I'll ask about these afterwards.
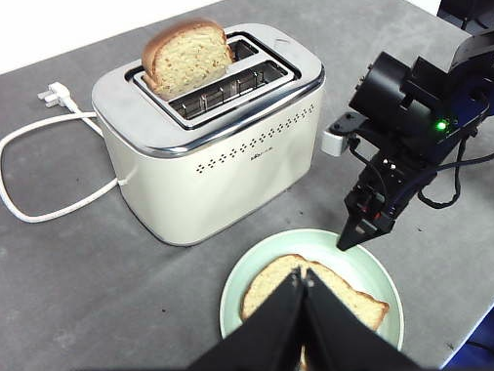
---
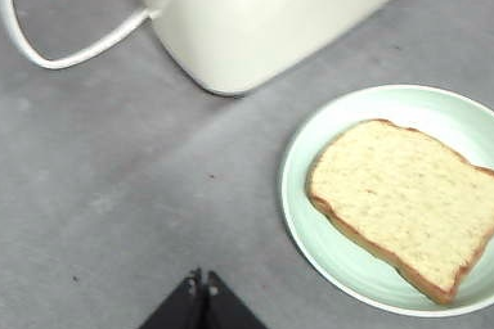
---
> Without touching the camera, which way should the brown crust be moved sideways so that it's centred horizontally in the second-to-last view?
right
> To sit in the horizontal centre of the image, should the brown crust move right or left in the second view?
left
